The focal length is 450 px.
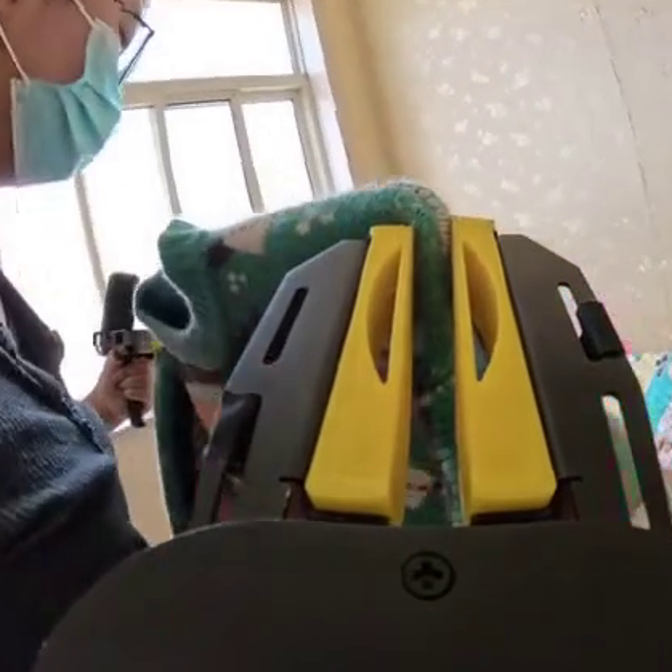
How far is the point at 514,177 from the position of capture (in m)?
1.799

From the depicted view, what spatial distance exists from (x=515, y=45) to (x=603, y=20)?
0.419 metres

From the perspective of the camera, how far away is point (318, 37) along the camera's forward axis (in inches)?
83.59

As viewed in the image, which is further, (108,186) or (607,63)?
(108,186)

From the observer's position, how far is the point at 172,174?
210.4cm

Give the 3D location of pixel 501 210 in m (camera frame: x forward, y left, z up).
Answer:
(1.935, -0.763, 0.569)

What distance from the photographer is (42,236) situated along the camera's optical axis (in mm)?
1875

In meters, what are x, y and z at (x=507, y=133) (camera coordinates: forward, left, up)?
(1.732, -0.742, 0.875)

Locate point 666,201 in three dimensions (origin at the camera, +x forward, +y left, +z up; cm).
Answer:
(127.5, -118.3, 44.0)

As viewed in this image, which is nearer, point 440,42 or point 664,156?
point 664,156

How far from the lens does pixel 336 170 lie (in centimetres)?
240.0

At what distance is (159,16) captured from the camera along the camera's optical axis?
1.967 metres

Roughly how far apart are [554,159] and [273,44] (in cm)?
175.6

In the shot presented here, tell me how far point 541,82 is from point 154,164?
1.857 metres

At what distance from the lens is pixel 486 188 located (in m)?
1.957

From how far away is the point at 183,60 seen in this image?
2.054 metres

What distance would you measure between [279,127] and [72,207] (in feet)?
3.883

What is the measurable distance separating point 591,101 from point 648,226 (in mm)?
539

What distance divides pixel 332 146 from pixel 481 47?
3.279 feet

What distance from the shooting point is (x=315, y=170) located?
2457 millimetres

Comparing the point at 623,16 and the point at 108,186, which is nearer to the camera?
the point at 623,16
